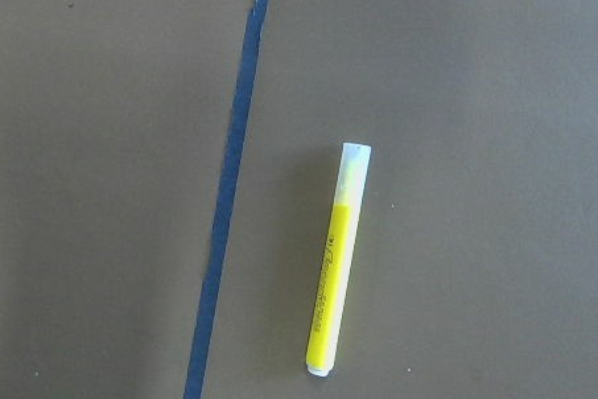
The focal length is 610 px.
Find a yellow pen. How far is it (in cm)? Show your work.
Position in the image: (355, 153)
Opposite edges: (317, 375), (357, 144)
Size in pixels = √((357 - 317)² + (375 - 144)²) = 234 px
Physical size ≈ 13.3 cm
Distance = focal length × physical size / size in pixels = 610 × 13.3 / 234 = 34.7 cm
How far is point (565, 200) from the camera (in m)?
0.350
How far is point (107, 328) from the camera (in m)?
0.361
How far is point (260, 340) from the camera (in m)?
0.357
